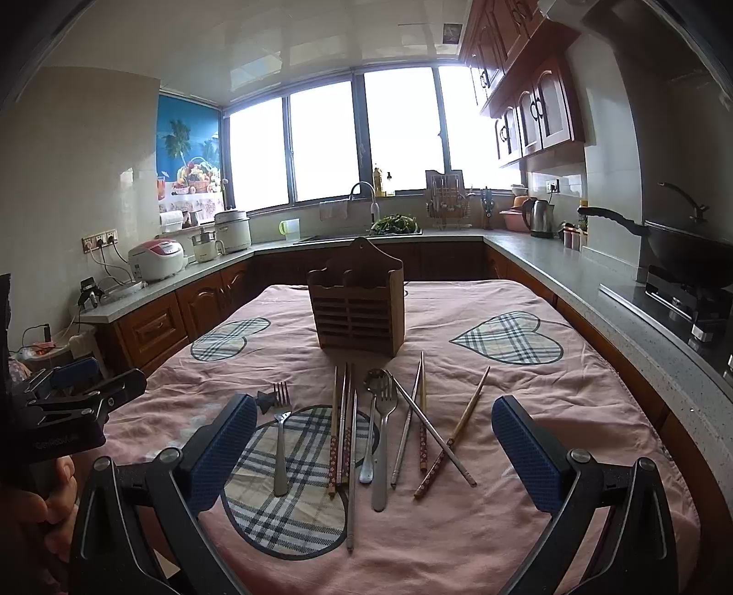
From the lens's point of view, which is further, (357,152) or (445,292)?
(357,152)

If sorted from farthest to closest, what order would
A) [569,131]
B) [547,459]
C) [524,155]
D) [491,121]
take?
[491,121], [524,155], [569,131], [547,459]

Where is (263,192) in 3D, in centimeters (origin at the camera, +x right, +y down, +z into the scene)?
(-102.1, -113.5, 233.1)

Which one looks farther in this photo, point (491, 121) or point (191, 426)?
point (491, 121)

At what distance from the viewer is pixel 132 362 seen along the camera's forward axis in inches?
32.51

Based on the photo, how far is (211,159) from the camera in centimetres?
201.8

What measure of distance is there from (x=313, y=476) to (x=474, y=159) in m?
2.375

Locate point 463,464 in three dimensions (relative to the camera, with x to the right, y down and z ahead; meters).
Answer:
(0.090, 0.148, 0.241)

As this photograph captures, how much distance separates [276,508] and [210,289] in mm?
1416

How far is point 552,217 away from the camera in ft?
4.350

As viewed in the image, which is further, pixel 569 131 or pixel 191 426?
pixel 569 131

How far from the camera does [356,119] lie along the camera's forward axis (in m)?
1.957

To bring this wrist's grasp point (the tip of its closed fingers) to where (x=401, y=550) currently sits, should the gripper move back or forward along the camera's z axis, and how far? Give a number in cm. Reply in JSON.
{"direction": "forward", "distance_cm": 3.4}

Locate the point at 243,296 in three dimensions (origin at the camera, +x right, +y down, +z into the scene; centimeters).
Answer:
(-80.7, -11.1, 164.0)

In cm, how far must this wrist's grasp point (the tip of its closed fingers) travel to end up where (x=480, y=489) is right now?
17.5

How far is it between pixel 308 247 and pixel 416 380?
143.4 centimetres

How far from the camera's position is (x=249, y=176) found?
7.503ft

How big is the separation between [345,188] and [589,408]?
7.685 feet

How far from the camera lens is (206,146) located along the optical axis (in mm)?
1912

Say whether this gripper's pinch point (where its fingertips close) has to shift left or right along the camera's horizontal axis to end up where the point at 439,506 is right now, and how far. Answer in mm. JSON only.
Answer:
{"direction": "right", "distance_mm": 57}

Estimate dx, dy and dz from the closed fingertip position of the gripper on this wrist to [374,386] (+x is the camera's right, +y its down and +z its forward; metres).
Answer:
(0.002, 0.062, 0.244)

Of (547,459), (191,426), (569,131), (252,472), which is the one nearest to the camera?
(547,459)

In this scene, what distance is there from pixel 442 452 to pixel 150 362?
1.229m

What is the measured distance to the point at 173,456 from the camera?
0.198ft

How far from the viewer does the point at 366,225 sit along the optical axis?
2053mm

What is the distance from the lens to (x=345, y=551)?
0.165m

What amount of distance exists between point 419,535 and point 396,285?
0.347 meters
